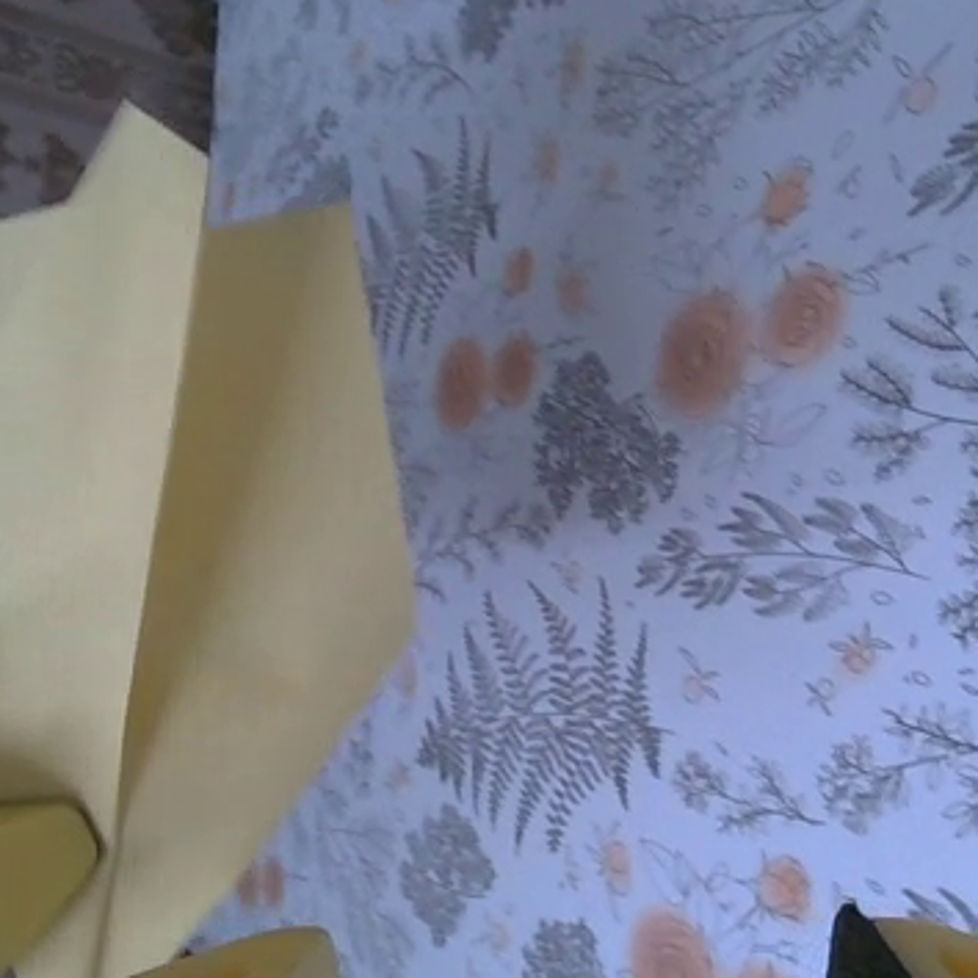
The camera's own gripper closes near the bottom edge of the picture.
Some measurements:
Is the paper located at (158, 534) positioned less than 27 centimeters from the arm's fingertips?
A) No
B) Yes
B
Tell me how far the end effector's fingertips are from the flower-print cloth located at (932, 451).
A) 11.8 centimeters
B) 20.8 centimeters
B
